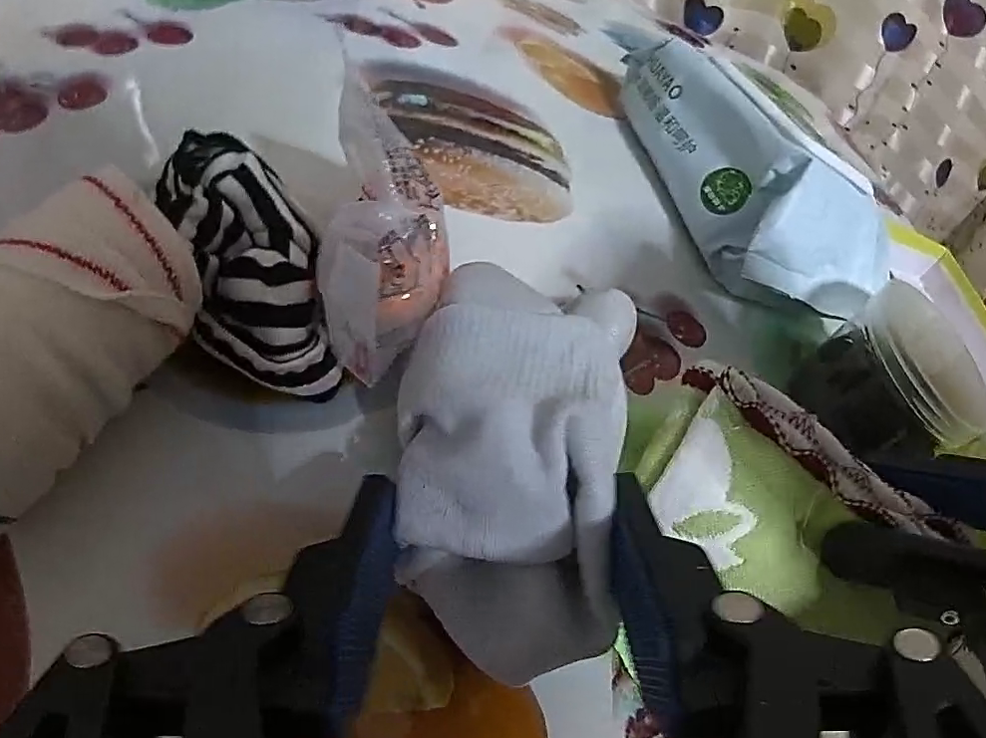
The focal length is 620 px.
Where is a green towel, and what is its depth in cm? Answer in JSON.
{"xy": [746, 500], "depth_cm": 13.6}
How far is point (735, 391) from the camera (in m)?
0.140
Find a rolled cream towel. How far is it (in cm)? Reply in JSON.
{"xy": [20, 353], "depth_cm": 8.3}
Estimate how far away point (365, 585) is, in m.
0.089
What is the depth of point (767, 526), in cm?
13.5
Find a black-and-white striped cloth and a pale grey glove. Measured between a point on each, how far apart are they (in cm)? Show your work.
Black-and-white striped cloth: at (257, 263), depth ≈ 13.6 cm
Pale grey glove: at (508, 410), depth ≈ 11.6 cm
Offset across the image ≈ 6.6 cm
Depth offset = 13.6 - 11.6 = 2.0 cm
Total distance = √(offset across the image² + depth offset²) = √(6.6² + 2.0²) = 6.9 cm
